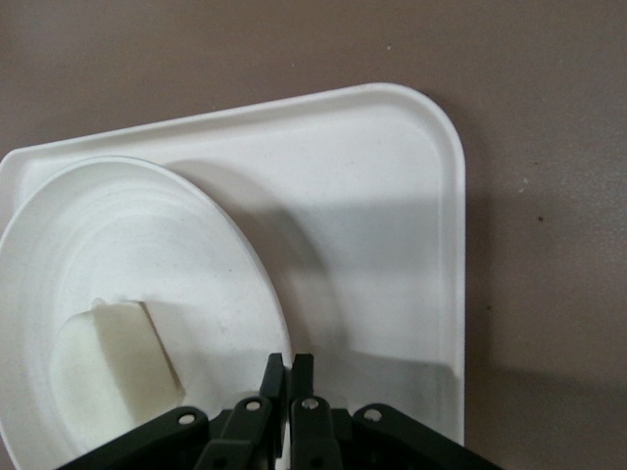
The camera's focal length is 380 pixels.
I want to know how far the spot at pixel [566, 403] is from the camera.
Options: 13cm | 61cm | 36cm | 22cm
13cm
Find the depth of the spot at pixel [305, 294].
Options: 17cm | 29cm
17cm
Guess how far the spot at pixel [63, 268] is from the lens.
Options: 21cm | 45cm | 5cm | 10cm
21cm
which is deeper the spot at pixel [544, 236] or the spot at pixel [143, 430]
Options: the spot at pixel [143, 430] | the spot at pixel [544, 236]
the spot at pixel [544, 236]
How far does the spot at pixel [386, 333] lie from the point of view of this shot?
Options: 15cm | 160cm | 73cm | 33cm
15cm
what depth is the spot at pixel [265, 65] at
Options: 38cm | 18cm
18cm
How far are the spot at pixel [566, 403] and the spot at pixel [63, 268] from each other?
Options: 68cm | 41cm | 114cm | 25cm
25cm
